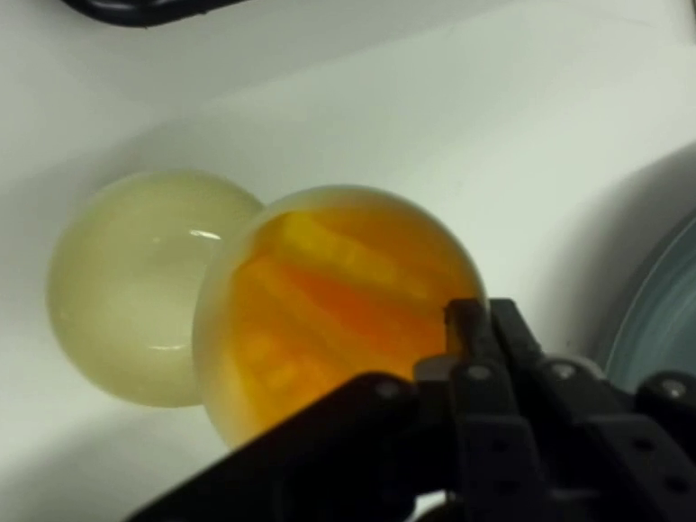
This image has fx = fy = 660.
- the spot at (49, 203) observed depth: 0.250 metres
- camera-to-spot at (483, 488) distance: 0.089 metres
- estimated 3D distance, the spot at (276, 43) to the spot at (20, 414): 0.175 metres
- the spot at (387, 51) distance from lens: 0.274 metres
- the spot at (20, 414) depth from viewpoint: 0.256 metres
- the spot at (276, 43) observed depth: 0.263 metres
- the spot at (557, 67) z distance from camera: 0.294 metres
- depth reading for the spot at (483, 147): 0.290 metres
